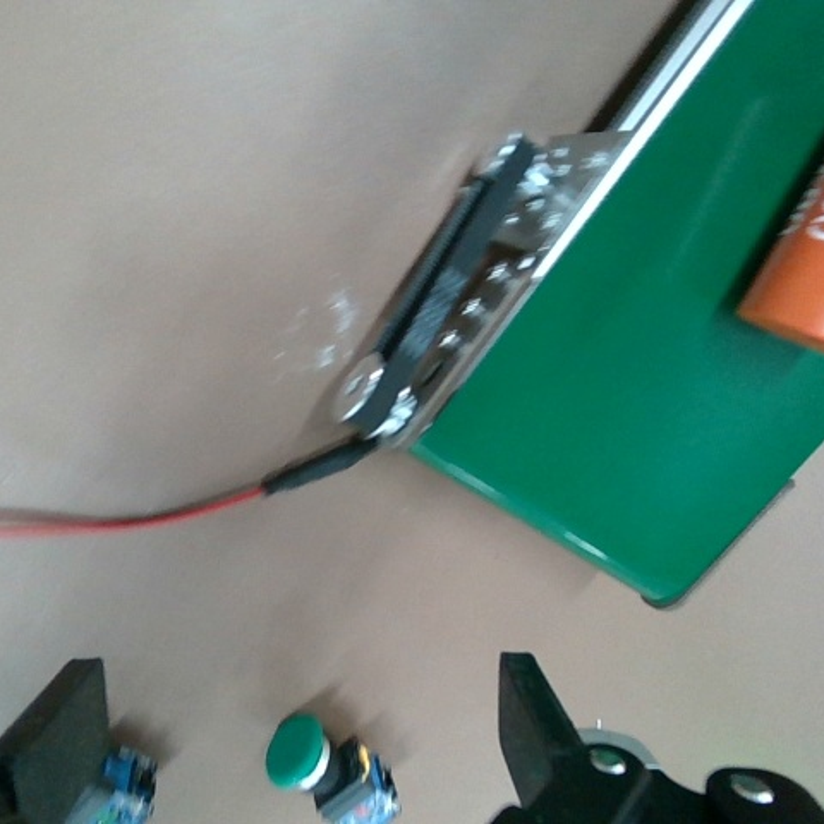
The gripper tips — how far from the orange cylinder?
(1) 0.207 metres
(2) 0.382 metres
1
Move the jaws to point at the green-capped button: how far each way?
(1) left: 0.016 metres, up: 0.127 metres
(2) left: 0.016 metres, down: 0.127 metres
2
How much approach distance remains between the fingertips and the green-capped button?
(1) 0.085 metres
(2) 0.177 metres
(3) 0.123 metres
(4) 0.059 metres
2
